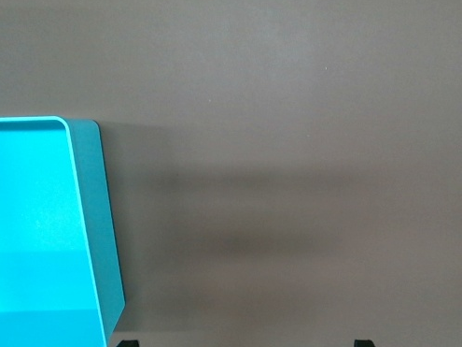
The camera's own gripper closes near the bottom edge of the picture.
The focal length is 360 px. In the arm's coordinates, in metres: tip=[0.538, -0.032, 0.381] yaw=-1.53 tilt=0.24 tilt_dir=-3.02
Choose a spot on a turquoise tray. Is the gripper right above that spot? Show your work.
Turquoise tray: at (105, 234)
Spot straight below the gripper: (257, 167)
Offset right in the image ≈ -0.217 m
Offset up in the image ≈ -0.081 m
Image right, in the arm's axes = (cos(yaw), sin(yaw)) = (cos(-1.53), sin(-1.53)) = (0.041, -0.999)
Image up, in the arm's axes = (-sin(yaw), cos(yaw)) = (0.999, 0.041)
Move = offset right * image right + offset up * image up = -0.217 * (0.041, -0.999) + (-0.081) * (0.999, 0.041) = (-0.090, 0.213) m
Goal = tip + move = (0.538, -0.032) + (-0.090, 0.213) = (0.448, 0.181) m
Length of the move = sqrt((-0.090)^2 + 0.213^2) = 0.231 m
Lined up (within 0.02 m)? 0.231 >= 0.02, so no
